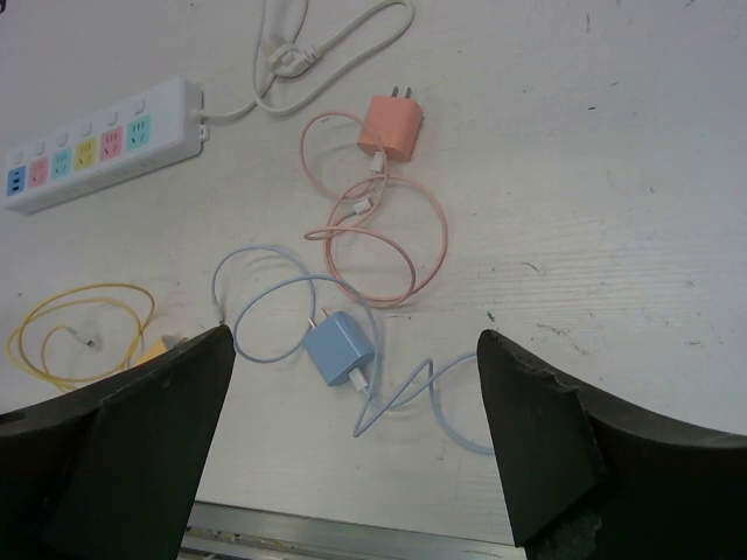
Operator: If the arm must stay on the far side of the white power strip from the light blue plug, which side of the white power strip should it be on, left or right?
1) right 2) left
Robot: 2
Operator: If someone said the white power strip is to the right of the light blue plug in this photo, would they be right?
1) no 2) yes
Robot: 1
